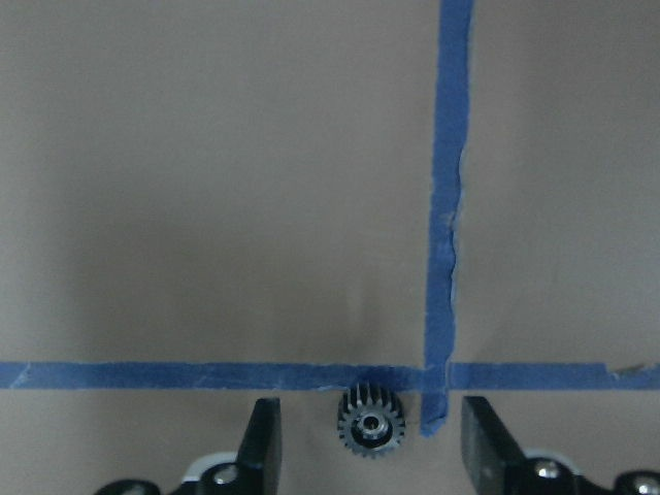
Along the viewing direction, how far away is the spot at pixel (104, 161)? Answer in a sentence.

The camera is separated from the spot at pixel (104, 161) by 0.15 metres.

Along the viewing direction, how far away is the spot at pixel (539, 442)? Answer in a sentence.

The camera is separated from the spot at pixel (539, 442) by 0.16 metres.

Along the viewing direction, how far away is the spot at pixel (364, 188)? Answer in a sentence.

The camera is separated from the spot at pixel (364, 188) by 0.15 metres.

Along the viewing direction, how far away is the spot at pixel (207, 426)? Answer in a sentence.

The camera is separated from the spot at pixel (207, 426) by 0.17 metres.

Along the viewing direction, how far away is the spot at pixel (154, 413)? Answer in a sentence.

The camera is separated from the spot at pixel (154, 413) by 0.17 metres.

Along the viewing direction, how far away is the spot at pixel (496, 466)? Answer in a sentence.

The camera is separated from the spot at pixel (496, 466) by 0.12 metres.

